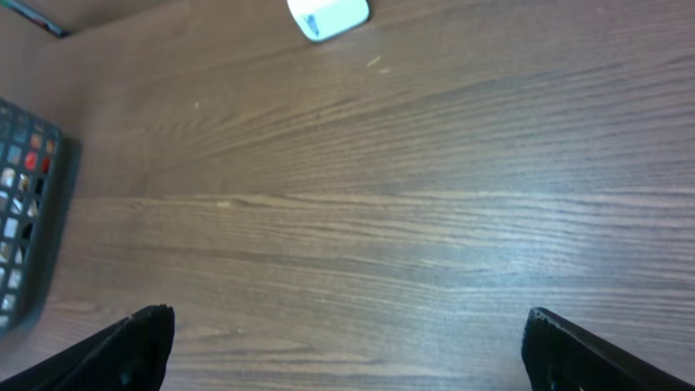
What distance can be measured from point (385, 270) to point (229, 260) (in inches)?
7.91

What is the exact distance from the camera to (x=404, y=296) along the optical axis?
349 millimetres

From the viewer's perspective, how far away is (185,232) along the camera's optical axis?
0.49 m

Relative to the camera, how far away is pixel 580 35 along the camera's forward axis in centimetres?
34.8

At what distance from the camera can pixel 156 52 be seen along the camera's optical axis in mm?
643

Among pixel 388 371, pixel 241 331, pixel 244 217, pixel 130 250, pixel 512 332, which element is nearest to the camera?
pixel 512 332

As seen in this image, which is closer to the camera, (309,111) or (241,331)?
(241,331)

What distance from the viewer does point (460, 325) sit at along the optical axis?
32.2cm

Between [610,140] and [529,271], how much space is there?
134 mm

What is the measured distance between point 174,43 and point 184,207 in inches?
12.54

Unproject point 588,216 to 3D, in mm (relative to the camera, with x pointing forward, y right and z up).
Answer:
(306, 203, -18)

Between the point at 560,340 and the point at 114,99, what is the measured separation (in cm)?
77.4

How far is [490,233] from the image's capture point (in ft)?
1.09

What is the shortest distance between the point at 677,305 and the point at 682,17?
247mm

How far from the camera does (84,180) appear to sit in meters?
0.62

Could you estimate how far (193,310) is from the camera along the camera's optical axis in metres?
0.45

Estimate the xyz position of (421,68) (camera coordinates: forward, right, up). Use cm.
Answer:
(41.0, 8.3, 14.3)

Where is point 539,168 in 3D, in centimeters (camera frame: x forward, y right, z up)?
(33.1, 17.6, 2.5)

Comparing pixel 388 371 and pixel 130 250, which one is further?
pixel 130 250

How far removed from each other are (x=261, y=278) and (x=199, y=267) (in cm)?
9.9

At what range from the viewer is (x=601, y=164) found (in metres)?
0.31

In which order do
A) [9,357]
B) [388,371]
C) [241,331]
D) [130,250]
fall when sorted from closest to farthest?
1. [388,371]
2. [241,331]
3. [130,250]
4. [9,357]

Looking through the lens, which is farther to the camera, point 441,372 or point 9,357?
point 9,357
